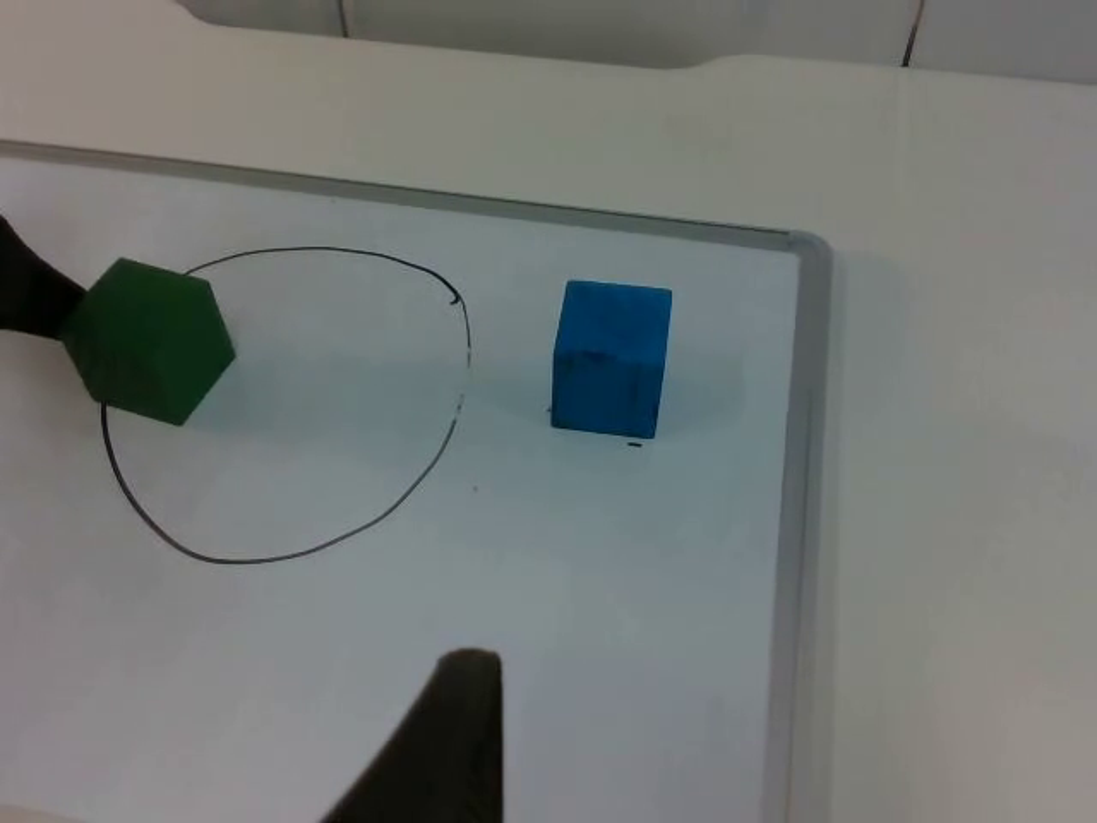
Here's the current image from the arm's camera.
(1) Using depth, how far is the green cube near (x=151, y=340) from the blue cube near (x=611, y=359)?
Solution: 7.9 inches.
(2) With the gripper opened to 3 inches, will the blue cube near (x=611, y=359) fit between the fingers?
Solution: Yes.
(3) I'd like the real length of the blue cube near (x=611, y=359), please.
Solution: 2.7 inches.
